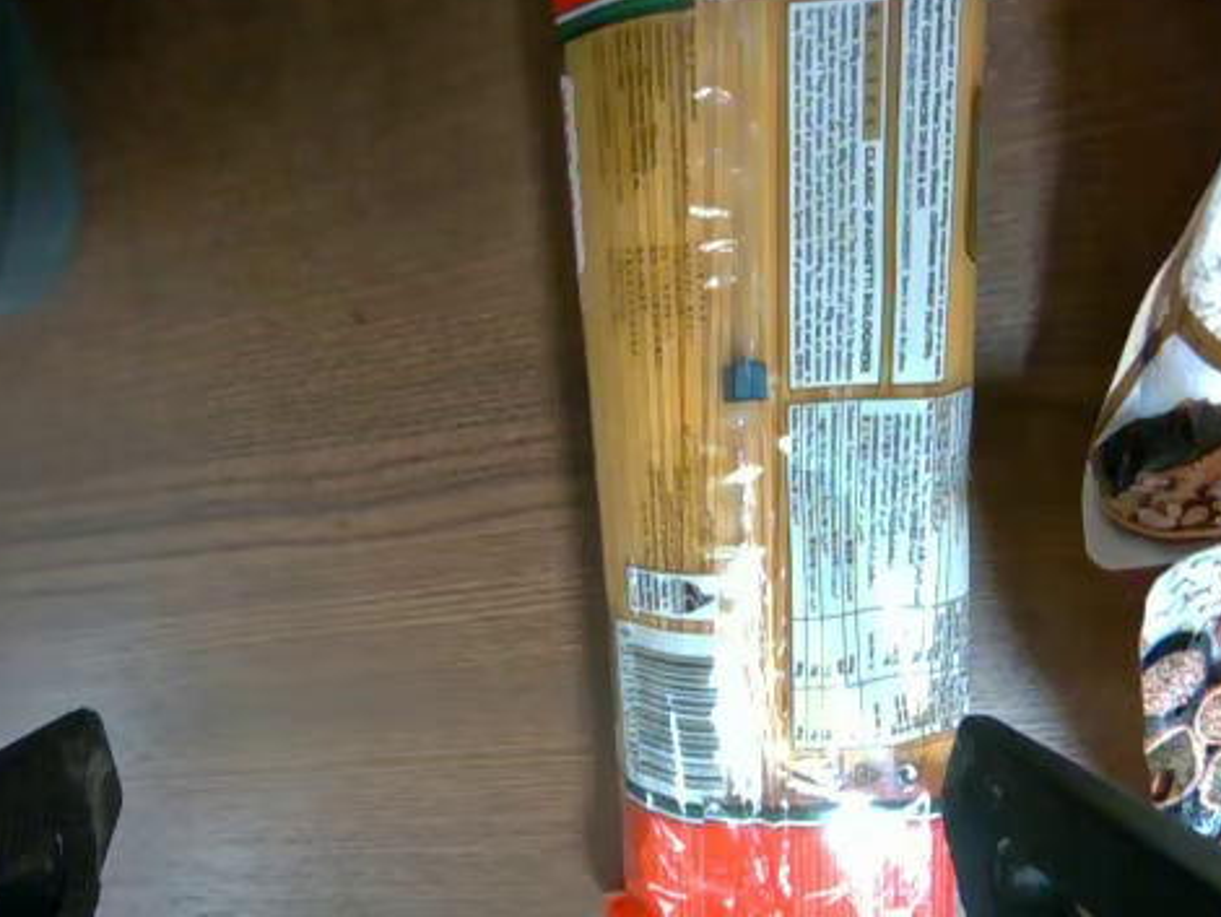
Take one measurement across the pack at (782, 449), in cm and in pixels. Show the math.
Actual size: about 8.1 cm
Edge pixels: (596, 449), (967, 449)
Size in the image = 967 - 596 = 371 px
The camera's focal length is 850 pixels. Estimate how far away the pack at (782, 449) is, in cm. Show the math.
Distance = focal length * actual size / size in the image = 850 * 8.1 / 371 = 18.6 cm
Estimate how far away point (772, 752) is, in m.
0.19
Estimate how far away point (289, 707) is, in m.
0.26
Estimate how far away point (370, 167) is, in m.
0.22
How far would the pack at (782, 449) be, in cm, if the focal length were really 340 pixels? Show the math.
Distance = focal length * actual size / size in the image = 340 * 8.1 / 371 = 7.4 cm
